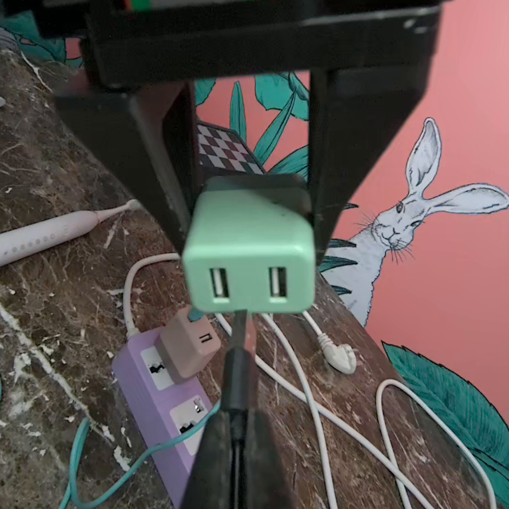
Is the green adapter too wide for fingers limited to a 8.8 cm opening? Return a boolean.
False
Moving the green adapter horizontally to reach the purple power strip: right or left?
Left.
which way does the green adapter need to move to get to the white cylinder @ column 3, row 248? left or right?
Left.
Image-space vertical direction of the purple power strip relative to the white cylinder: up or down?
Down.
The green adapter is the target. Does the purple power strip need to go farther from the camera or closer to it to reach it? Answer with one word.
Closer.
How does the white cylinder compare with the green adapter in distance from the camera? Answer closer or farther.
Farther.
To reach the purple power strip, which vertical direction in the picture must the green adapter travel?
Down.
